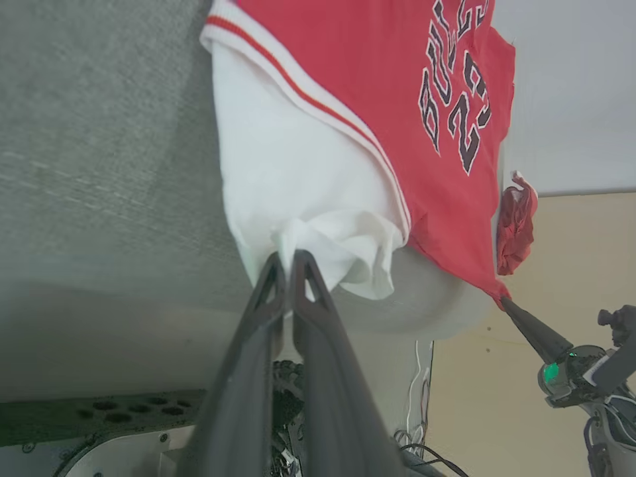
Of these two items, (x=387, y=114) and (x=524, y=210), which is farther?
(x=524, y=210)

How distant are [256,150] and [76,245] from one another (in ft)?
0.263

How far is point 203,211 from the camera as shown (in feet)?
0.453

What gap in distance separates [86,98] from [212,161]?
0.050 meters

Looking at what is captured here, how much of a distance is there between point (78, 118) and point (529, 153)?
1.268m

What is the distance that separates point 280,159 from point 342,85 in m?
0.070

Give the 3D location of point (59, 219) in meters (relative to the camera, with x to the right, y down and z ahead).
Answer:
(-0.086, -0.007, 0.097)

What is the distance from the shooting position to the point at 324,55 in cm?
17.2

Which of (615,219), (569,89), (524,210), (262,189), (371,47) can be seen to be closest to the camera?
(262,189)

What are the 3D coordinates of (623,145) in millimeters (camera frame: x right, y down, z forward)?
(893, -272, 999)

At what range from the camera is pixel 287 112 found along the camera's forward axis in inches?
6.05

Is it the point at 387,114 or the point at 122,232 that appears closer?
the point at 122,232

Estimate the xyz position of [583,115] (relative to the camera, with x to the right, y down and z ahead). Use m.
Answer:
(0.710, -0.329, 0.915)

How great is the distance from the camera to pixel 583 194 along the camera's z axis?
124.8 centimetres

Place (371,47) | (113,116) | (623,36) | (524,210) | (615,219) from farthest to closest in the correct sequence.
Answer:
(615,219), (623,36), (524,210), (371,47), (113,116)

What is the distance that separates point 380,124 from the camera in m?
0.221

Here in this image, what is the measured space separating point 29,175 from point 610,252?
4.929 ft

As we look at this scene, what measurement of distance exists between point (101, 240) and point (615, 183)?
5.053 ft

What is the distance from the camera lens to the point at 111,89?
0.335ft

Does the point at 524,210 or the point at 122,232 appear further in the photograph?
the point at 524,210

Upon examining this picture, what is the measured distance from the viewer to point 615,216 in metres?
1.169

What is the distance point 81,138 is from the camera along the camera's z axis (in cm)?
9.5

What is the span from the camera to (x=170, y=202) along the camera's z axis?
12.7 centimetres
